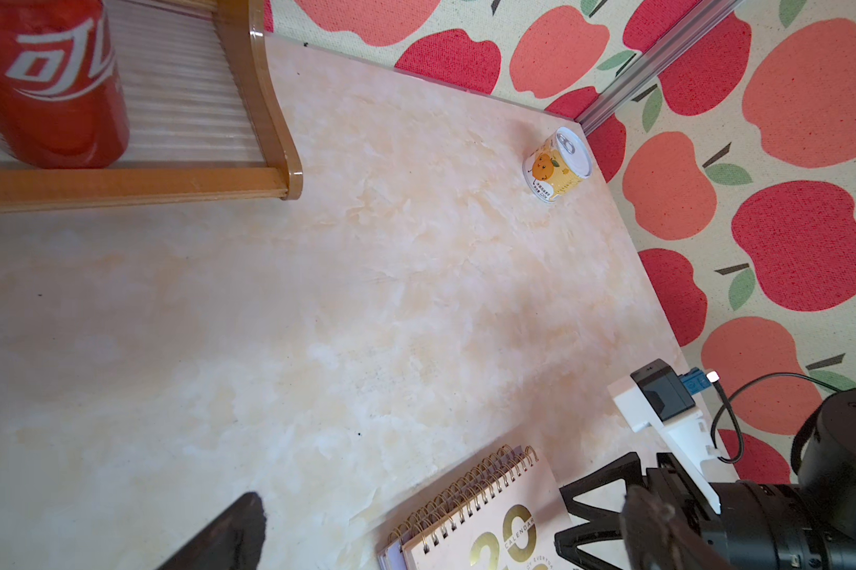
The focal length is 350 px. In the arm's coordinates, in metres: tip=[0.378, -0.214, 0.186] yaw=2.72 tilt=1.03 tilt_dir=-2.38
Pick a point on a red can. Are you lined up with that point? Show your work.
Red can: pixel (30, 53)
Spot straight below the gripper: (294, 496)
Offset right in the picture ~ -0.152 m
Offset up in the picture ~ 0.155 m
Picture right, in the arm's axes = (cos(yaw), sin(yaw)) = (cos(2.72), sin(2.72)) = (-0.912, 0.409)
Picture up, in the arm's axes = (-sin(yaw), cos(yaw)) = (-0.409, -0.912)
Move = offset right * picture right + offset up * picture up = -0.152 * (-0.912, 0.409) + 0.155 * (-0.409, -0.912) = (0.075, -0.204) m
New position = tip + move = (0.378, -0.214) + (0.075, -0.204) = (0.453, -0.418) m
Length of the move = sqrt(0.075**2 + (-0.204)**2) = 0.217 m
Lined up (within 0.02 m)? 0.217 >= 0.02, so no
